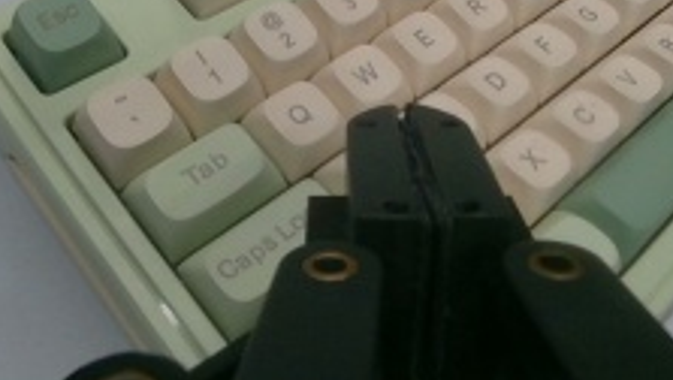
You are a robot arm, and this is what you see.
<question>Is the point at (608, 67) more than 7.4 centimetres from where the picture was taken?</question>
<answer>Yes</answer>
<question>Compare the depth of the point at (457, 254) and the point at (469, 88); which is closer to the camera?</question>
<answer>The point at (457, 254)</answer>
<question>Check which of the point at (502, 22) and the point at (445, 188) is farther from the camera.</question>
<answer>The point at (502, 22)</answer>
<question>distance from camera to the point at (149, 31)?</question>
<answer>~14.6 centimetres</answer>
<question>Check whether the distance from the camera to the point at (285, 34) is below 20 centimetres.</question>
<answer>Yes</answer>
